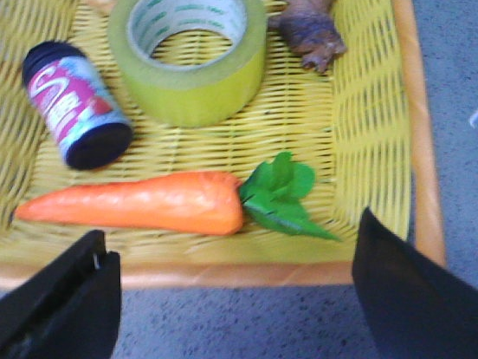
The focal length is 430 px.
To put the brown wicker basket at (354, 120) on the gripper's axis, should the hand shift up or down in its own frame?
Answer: down
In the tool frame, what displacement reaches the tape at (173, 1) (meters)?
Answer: left by 0.045 m, up by 0.056 m, forward by 0.249 m
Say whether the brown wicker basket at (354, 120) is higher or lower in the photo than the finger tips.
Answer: higher
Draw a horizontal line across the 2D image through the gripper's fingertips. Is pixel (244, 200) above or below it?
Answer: above
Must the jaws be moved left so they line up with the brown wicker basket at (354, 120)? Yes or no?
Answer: no
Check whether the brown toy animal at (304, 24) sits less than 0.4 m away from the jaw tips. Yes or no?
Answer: yes
